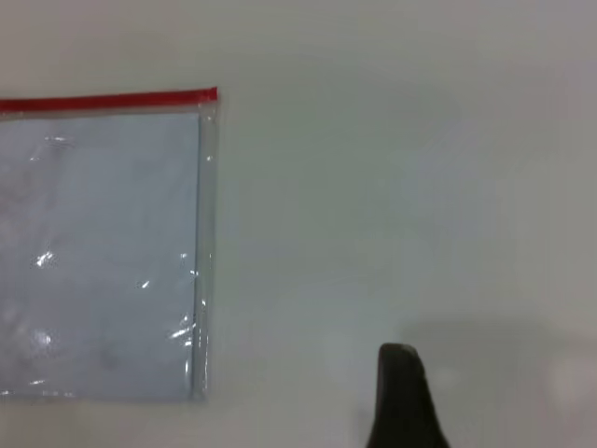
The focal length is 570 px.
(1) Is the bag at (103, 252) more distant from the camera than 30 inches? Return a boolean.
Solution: False
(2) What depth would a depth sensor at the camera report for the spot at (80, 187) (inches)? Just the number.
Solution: 18
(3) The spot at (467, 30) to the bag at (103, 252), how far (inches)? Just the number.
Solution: 13
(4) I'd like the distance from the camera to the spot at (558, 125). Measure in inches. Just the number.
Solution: 16
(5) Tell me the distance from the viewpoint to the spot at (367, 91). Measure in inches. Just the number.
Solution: 17
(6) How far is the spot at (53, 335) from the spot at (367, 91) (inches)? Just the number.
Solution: 12
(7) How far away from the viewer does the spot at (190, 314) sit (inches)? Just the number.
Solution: 17
